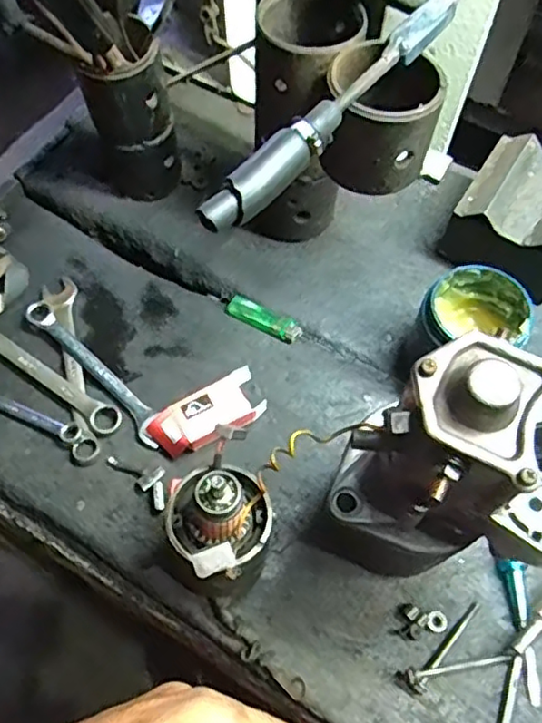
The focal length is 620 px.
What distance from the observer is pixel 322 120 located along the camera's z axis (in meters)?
0.43

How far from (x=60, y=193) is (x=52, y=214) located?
0.03m

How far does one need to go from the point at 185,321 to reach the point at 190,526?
0.26 meters

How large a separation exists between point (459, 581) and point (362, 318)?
0.874 ft

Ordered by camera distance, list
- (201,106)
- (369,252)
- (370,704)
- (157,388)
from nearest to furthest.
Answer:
(370,704)
(157,388)
(369,252)
(201,106)

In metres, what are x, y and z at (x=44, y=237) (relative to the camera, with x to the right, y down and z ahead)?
(-0.250, -0.138, 0.690)

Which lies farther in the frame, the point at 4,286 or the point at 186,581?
the point at 4,286

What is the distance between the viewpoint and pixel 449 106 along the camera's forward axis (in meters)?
0.83

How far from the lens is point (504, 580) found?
0.52 m

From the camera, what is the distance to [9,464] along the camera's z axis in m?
0.57

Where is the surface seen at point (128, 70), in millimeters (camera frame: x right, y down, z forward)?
(-126, -259, 553)

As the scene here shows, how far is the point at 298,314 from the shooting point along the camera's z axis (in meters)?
0.64

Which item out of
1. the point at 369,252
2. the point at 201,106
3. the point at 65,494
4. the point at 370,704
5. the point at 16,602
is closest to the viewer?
the point at 370,704

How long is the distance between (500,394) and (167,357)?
40.1cm

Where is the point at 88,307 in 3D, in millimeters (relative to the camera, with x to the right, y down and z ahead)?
(-191, -57, 654)

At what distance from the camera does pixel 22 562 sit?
58.43 inches

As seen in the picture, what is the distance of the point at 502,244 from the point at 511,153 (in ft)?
0.33

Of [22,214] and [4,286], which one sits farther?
[22,214]

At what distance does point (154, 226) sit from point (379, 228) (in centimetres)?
24.8

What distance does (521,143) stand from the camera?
0.63 m

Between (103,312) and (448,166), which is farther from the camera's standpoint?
(448,166)

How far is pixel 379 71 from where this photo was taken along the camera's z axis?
1.475ft

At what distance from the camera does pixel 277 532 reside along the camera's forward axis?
541mm
